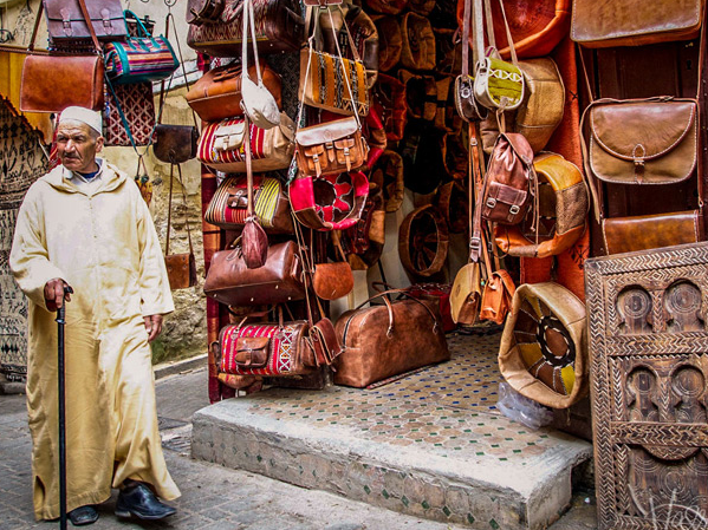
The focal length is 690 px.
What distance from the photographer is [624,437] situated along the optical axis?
112 inches

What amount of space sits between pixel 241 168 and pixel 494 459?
8.09 feet

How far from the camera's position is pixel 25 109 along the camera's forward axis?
453 centimetres

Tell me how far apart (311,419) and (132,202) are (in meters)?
1.58

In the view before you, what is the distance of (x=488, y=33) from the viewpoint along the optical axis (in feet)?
11.5

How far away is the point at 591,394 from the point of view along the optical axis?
2962 millimetres

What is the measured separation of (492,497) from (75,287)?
222 centimetres

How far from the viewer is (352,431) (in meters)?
3.75

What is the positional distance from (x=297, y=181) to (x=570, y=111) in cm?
169

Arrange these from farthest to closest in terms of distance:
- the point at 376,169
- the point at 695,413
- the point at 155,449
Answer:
1. the point at 376,169
2. the point at 155,449
3. the point at 695,413

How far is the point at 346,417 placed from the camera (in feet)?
13.2

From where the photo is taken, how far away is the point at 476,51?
359 cm

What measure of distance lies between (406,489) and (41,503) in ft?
5.89

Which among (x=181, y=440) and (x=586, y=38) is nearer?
(x=586, y=38)

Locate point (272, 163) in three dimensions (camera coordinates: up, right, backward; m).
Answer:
(0.65, -0.52, -4.42)

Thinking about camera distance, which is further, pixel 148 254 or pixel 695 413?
pixel 148 254

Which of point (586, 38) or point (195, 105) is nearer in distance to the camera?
point (586, 38)

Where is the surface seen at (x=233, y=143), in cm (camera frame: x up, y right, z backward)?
(77, -77, -438)

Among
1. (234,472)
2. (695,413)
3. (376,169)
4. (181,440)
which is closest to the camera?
(695,413)

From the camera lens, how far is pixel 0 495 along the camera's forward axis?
12.6 ft

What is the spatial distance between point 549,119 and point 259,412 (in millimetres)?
2387

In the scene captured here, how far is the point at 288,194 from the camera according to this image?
14.6ft

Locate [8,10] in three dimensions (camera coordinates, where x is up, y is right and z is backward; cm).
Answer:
(324, -438, -874)
